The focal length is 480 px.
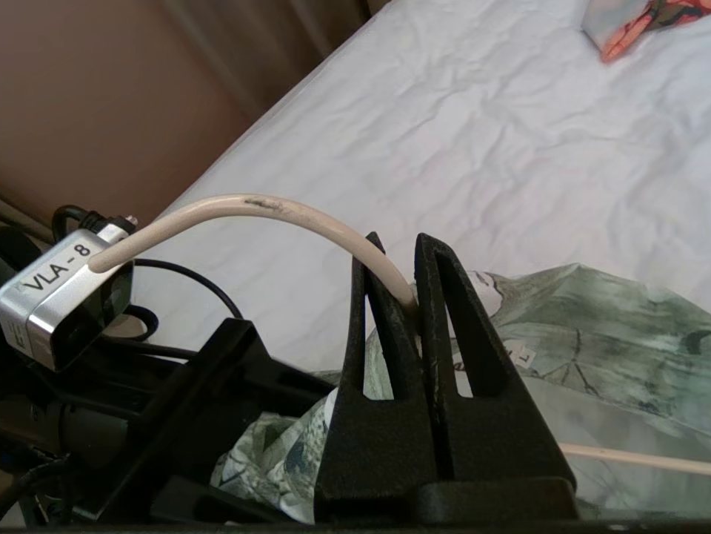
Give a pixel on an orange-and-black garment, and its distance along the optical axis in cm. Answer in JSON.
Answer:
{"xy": [636, 23], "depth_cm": 64.3}

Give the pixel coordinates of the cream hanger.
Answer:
[244, 208]

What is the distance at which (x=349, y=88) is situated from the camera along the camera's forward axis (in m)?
0.860

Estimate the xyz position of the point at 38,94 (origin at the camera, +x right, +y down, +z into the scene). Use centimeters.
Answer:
(-87.1, -47.2, 132.5)

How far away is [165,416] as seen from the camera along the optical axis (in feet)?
0.695

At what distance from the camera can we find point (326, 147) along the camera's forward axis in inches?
32.28

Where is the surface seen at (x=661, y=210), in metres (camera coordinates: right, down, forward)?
(0.357, -0.066, 0.543)

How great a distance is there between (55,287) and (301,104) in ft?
2.588

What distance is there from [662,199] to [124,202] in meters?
1.583

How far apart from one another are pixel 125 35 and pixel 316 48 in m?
0.617

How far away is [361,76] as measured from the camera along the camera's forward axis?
2.828 feet

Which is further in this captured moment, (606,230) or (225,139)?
(225,139)

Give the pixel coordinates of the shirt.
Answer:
(636,348)

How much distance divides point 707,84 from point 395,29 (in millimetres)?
514

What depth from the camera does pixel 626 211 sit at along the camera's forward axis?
55.9 centimetres

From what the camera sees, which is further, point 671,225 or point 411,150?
point 411,150

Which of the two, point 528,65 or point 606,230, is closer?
point 606,230

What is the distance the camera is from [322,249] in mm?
718

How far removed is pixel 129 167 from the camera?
5.167 ft

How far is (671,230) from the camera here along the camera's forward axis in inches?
20.80
